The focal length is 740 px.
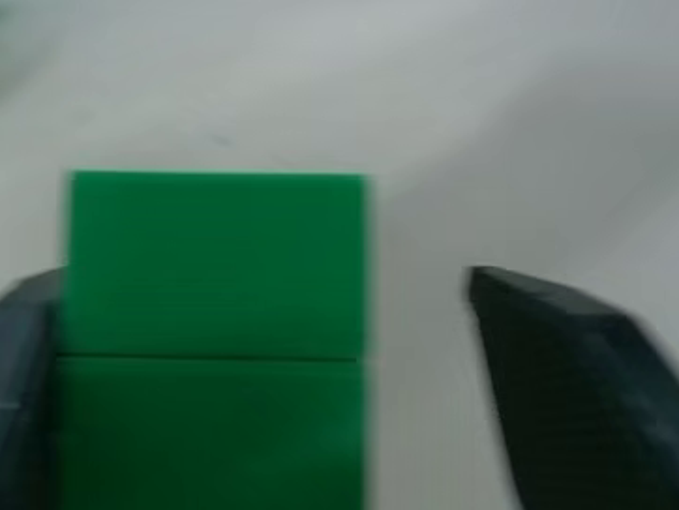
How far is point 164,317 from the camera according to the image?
0.079 m

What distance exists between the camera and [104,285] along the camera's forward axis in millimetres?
79

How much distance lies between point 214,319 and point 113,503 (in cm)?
2.2

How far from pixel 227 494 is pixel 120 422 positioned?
0.045 ft

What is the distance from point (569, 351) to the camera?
79mm

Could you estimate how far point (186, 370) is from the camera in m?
0.079

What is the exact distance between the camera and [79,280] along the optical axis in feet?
0.257

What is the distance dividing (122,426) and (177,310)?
14mm

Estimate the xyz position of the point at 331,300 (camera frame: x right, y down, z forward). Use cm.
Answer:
(-0.1, 0.5, 8.4)

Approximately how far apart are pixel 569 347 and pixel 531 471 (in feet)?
0.065

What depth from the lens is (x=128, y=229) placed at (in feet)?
0.263

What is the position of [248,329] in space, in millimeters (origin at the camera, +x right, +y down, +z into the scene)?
(-10, 8, 81)

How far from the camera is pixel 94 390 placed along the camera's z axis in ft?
0.252

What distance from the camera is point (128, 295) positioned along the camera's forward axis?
7.9cm

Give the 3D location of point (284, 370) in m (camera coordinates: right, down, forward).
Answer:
(-0.006, 0.013, 0.081)

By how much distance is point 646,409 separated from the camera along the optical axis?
7.0 cm

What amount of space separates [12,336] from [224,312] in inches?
0.89
